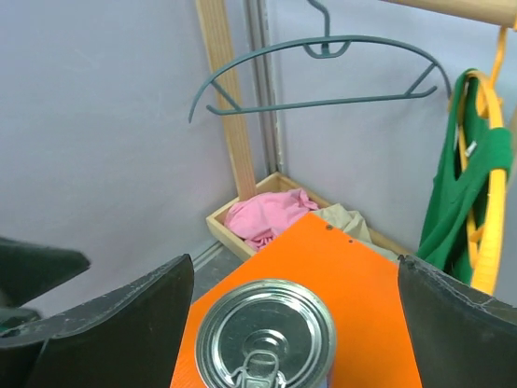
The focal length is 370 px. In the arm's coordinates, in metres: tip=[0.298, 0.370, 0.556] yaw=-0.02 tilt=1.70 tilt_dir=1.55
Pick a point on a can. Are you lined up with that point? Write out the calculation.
Can: at (266, 338)
Spot straight below the gripper: (303, 362)
Error right in the picture ≈ -0.022 m
Error up in the picture ≈ 0.016 m
Picture right, in the arm's axes = (cos(yaw), sin(yaw)) = (cos(-0.02), sin(-0.02)) = (1.000, -0.020)
Picture up, in the arm's axes = (-sin(yaw), cos(yaw)) = (0.020, 1.000)
Move = error right · picture right + error up · picture up = -0.022 · (1.000, -0.020) + 0.016 · (0.020, 1.000) = (-0.022, 0.016) m
New position = tip + move = (0.298, 0.370) + (-0.022, 0.016) = (0.276, 0.386) m
Length of the move = √((-0.022)² + 0.016²) = 0.027 m
Lined up (within 0.02 m)? 0.027 ≥ 0.02, so no
